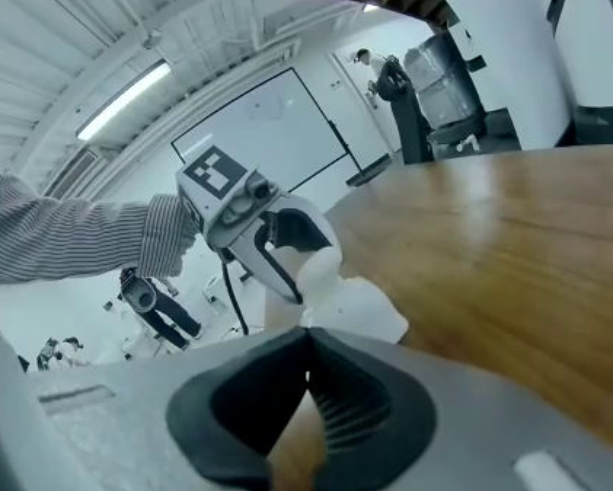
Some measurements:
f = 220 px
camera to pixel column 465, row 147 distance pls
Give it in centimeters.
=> The depth is 133.9 centimeters.
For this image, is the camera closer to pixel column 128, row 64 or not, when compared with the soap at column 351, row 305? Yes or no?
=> No
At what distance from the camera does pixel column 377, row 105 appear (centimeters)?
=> The depth is 309.1 centimeters.
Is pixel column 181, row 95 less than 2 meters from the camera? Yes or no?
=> No
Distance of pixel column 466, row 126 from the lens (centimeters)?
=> About 157.4 centimeters.
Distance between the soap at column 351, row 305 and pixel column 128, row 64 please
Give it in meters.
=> Roughly 2.930 meters.
